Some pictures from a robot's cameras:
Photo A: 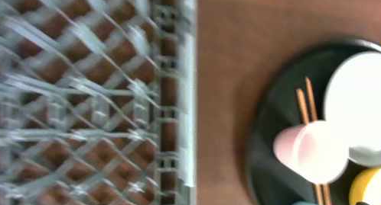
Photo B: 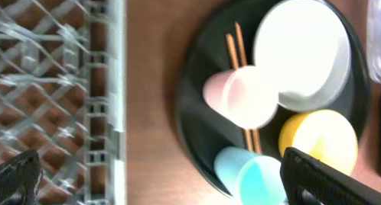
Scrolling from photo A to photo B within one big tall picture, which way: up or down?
Down
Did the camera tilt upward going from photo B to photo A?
Yes
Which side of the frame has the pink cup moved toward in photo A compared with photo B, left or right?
Right
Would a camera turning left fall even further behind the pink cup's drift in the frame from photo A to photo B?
No
